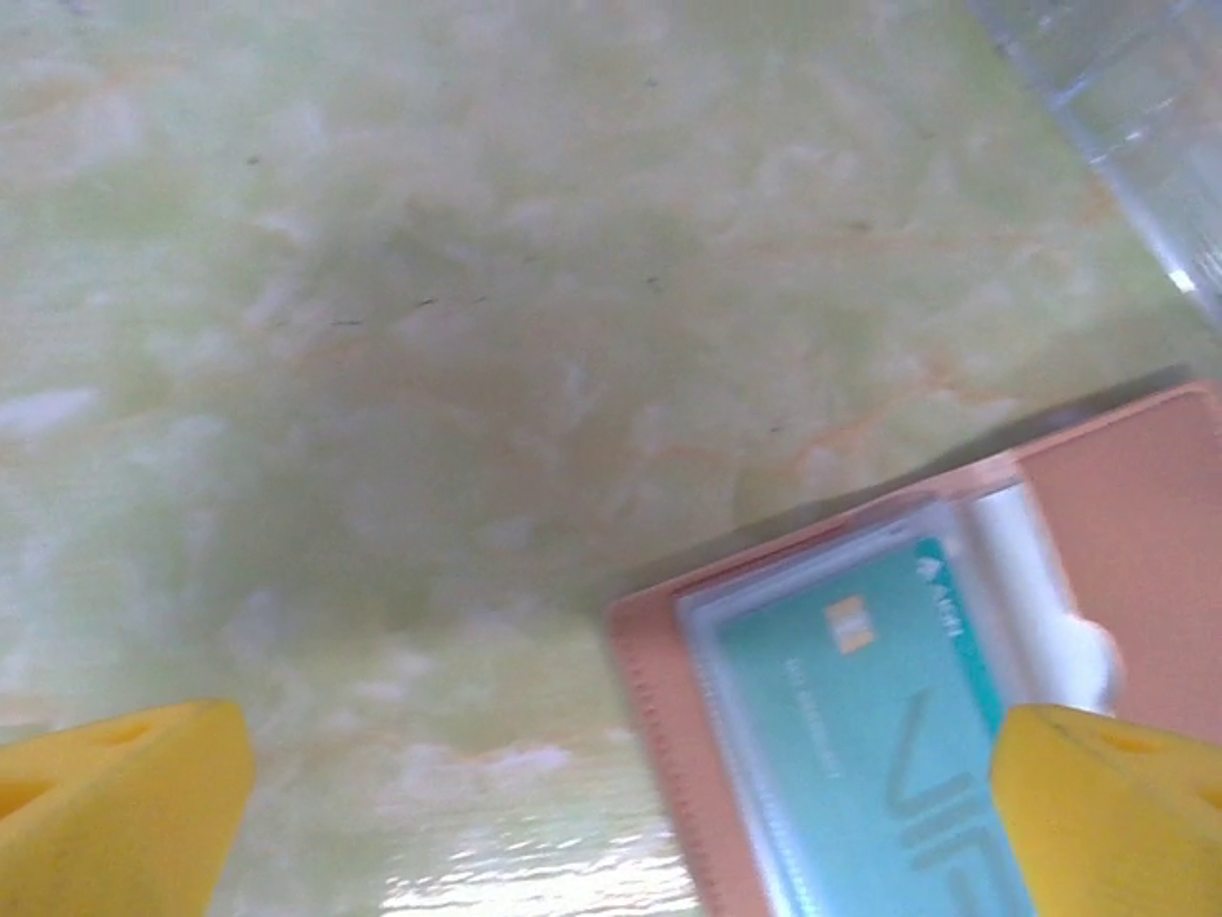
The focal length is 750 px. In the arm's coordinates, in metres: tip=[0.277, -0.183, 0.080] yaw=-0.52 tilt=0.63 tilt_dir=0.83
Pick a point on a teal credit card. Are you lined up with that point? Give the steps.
Teal credit card: pixel (860, 711)
Going straight down, the gripper lands at: (571, 628)
Gap right in the picture ≈ 0.061 m
Gap up in the picture ≈ -0.017 m
Picture right, in the arm's axes = (cos(yaw), sin(yaw)) = (cos(-0.52), sin(-0.52)) = (0.868, -0.497)
Picture up, in the arm's axes = (-sin(yaw), cos(yaw)) = (0.497, 0.868)
Move = gap right × picture right + gap up × picture up = 0.061 × (0.868, -0.497) + (-0.017) × (0.497, 0.868) = (0.044, -0.045) m
Target = tip + move = (0.277, -0.183) + (0.044, -0.045) = (0.321, -0.228) m
Length of the move = √(0.044² + (-0.045)²) = 0.063 m
Lined up (within 0.02 m)? 0.063 ≥ 0.02, so no
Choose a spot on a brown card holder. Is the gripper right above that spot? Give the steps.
Brown card holder: pixel (1127, 486)
Going straight down, the gripper lands at: (571, 628)
Gap right in the picture ≈ 0.137 m
Gap up in the picture ≈ 0.034 m
Picture right, in the arm's axes = (cos(yaw), sin(yaw)) = (cos(-0.52), sin(-0.52)) = (0.868, -0.497)
Picture up, in the arm's axes = (-sin(yaw), cos(yaw)) = (0.497, 0.868)
Move = gap right × picture right + gap up × picture up = 0.137 × (0.868, -0.497) + 0.034 × (0.497, 0.868) = (0.136, -0.039) m
Target = tip + move = (0.277, -0.183) + (0.136, -0.039) = (0.413, -0.222) m
Length of the move = √(0.136² + (-0.039)²) = 0.141 m
Lined up (within 0.02 m)? 0.141 ≥ 0.02, so no
